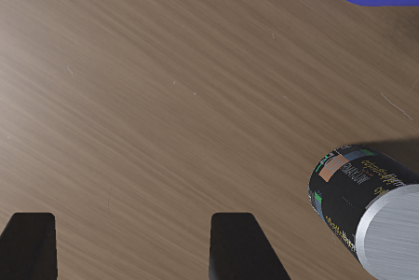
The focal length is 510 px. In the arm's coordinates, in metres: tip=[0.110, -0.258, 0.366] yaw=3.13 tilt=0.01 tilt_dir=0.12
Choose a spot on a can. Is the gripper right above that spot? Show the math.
Can: at (378, 212)
Spot straight below the gripper: (138, 86)
Offset right in the image ≈ 0.158 m
Offset up in the image ≈ -0.066 m
Image right, in the arm's axes = (cos(yaw), sin(yaw)) = (cos(3.13), sin(3.13)) = (-1.000, 0.012)
Image up, in the arm's axes = (-sin(yaw), cos(yaw)) = (-0.012, -1.000)
Move = offset right · image right + offset up · image up = 0.158 · (-1.000, 0.012) + (-0.066) · (-0.012, -1.000) = (-0.157, 0.068) m
New position = tip + move = (0.110, -0.258) + (-0.157, 0.068) = (-0.047, -0.190) m
Distance to move = √((-0.157)² + 0.068²) = 0.171 m
Lined up (within 0.02 m)? 0.171 ≥ 0.02, so no
